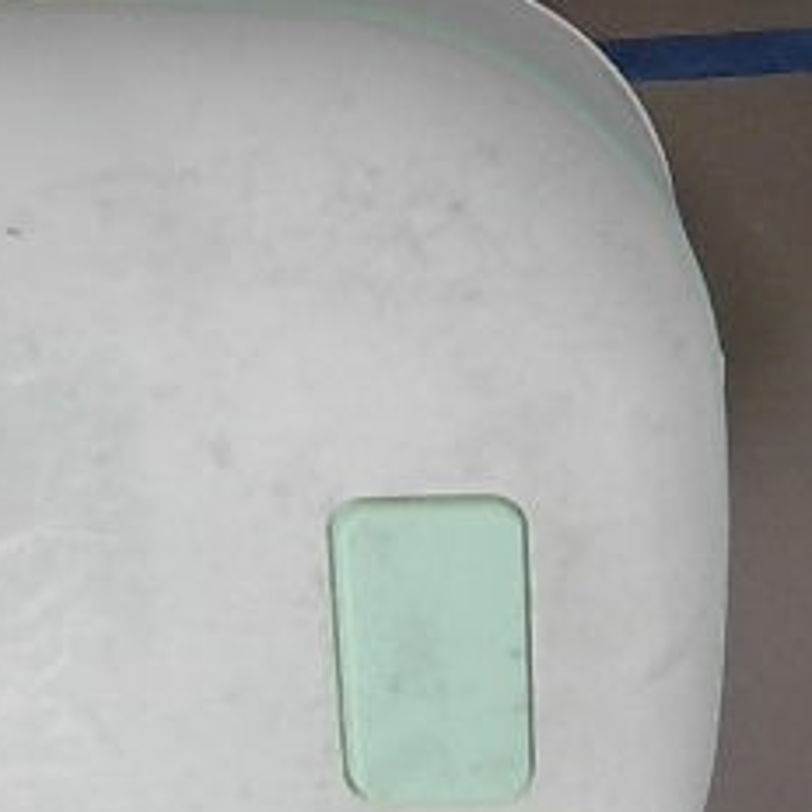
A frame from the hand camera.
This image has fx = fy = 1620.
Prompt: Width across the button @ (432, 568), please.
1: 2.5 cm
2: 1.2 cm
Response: 1

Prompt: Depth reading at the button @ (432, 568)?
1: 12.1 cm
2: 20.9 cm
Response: 2

